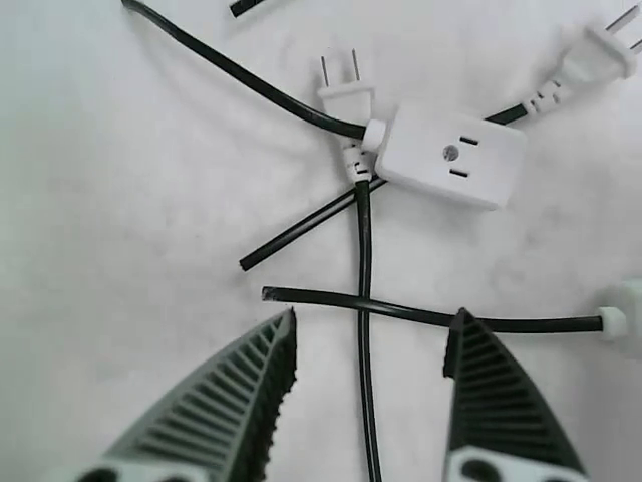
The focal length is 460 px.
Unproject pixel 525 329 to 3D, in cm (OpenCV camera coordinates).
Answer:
(7.6, 3.3, 16.2)

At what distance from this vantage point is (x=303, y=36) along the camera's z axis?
0.170m

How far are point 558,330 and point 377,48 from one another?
0.119 metres

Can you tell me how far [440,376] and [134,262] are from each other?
0.124 metres

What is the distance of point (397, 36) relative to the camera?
167 mm

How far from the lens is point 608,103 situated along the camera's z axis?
6.38 inches

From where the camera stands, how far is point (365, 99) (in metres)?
0.166

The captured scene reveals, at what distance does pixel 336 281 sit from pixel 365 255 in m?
0.015

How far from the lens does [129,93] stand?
17.7 cm

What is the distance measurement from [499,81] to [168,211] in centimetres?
13.2

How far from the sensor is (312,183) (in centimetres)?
17.2

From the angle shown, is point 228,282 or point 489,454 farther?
point 228,282

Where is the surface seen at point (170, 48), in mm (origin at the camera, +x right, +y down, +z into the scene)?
(-54, -71, 175)

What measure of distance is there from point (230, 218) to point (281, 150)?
3.3 centimetres

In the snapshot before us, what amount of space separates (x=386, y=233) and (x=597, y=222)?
0.244 ft

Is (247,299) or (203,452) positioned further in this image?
(247,299)

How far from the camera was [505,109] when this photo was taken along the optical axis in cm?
16.5

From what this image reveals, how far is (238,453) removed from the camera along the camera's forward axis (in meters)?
0.082

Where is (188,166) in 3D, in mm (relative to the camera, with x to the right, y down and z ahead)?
(-47, -27, 176)

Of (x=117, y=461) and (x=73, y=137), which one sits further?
(x=73, y=137)

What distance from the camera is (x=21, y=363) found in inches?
7.23
